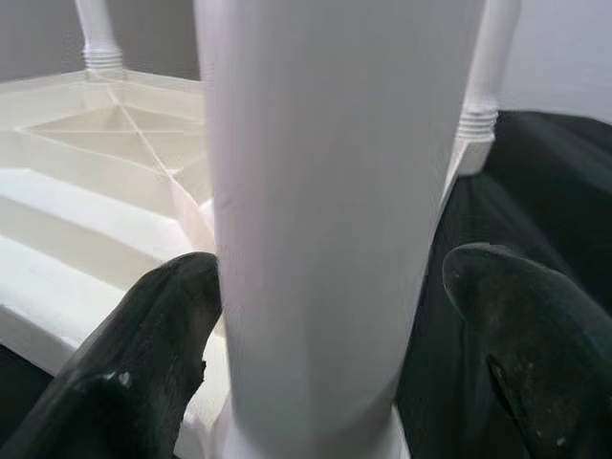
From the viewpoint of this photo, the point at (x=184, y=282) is 71mm away.
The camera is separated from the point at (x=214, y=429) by 96mm.
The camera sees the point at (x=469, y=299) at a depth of 78mm.
